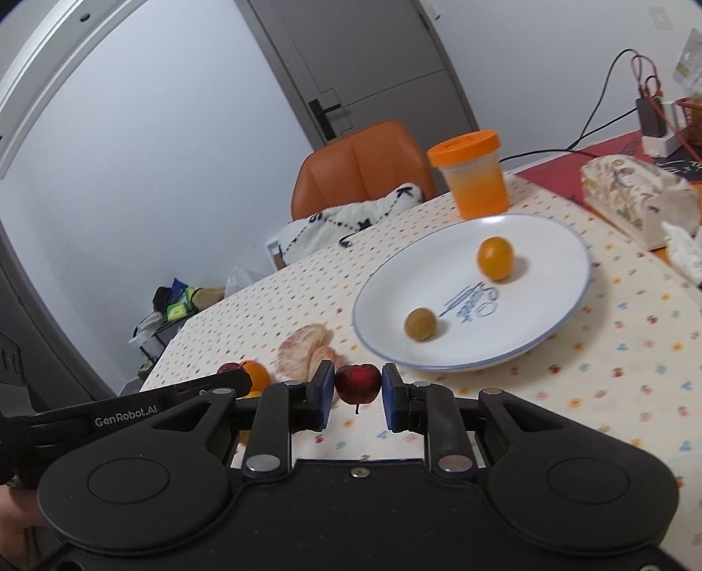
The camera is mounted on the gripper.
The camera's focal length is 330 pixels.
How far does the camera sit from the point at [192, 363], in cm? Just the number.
45.4
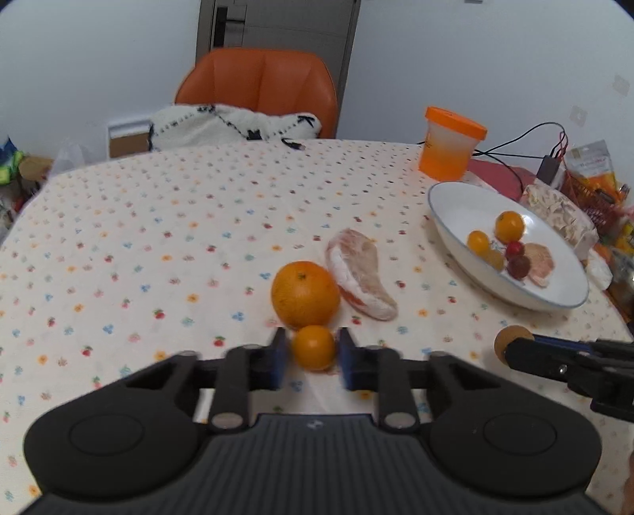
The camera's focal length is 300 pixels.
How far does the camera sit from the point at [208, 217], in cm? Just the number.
26.1
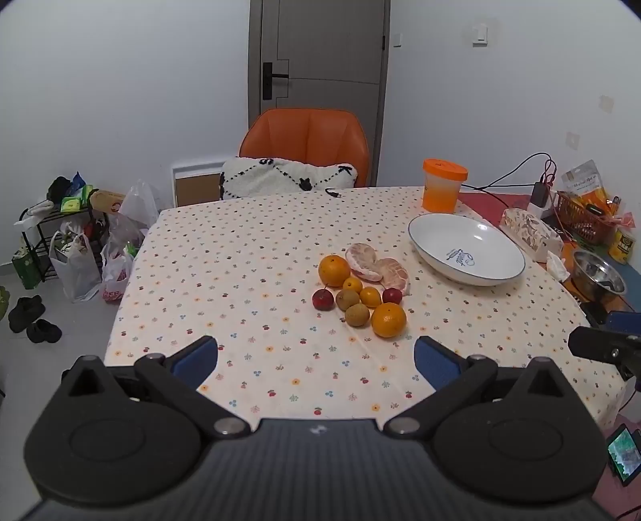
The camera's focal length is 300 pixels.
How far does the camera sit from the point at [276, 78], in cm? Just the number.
151.3
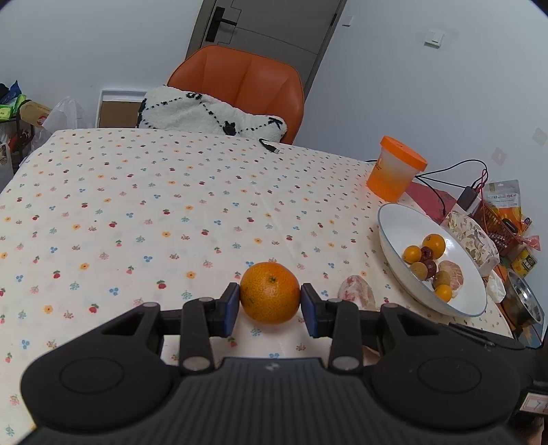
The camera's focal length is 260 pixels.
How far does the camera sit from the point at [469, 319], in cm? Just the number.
26.5
